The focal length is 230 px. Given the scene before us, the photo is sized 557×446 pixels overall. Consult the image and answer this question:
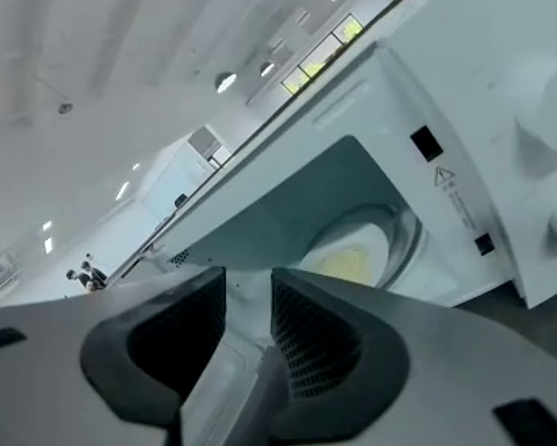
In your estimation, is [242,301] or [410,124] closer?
[410,124]

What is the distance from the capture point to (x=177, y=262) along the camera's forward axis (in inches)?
12.47

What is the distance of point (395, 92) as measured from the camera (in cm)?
11.0

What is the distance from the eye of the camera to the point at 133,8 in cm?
204.2

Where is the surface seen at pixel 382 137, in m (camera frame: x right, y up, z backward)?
(0.065, 0.049, -0.131)

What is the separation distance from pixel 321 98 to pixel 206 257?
28.6cm

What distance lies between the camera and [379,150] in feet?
0.45

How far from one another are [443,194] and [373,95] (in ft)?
0.28

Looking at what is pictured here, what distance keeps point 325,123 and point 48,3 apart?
3.33m

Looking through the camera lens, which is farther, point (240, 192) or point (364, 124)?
point (240, 192)

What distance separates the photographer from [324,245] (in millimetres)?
405

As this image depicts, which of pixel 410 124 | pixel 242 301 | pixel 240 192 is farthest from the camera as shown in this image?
pixel 242 301

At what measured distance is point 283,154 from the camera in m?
0.15

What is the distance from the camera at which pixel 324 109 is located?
4.99 inches

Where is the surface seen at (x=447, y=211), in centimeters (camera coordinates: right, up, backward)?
(12.2, 0.2, -15.6)

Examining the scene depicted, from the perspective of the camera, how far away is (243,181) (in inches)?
6.98
